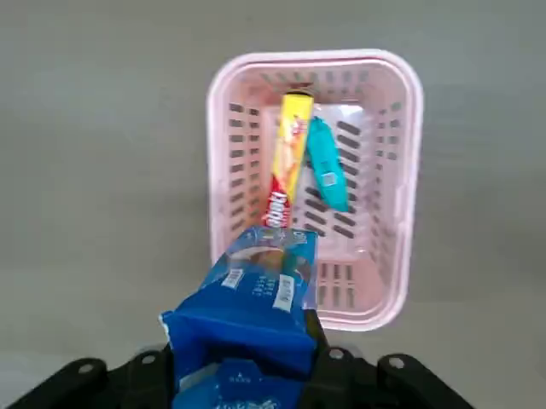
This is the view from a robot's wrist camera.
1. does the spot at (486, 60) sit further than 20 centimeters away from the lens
yes
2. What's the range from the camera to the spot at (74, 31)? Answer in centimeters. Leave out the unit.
48.9
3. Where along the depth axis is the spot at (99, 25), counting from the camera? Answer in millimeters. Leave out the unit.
480
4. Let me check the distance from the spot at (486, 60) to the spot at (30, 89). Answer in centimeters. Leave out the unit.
65.9
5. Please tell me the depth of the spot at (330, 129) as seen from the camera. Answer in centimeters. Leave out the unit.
45.1
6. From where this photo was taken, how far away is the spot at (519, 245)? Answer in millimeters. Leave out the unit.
439
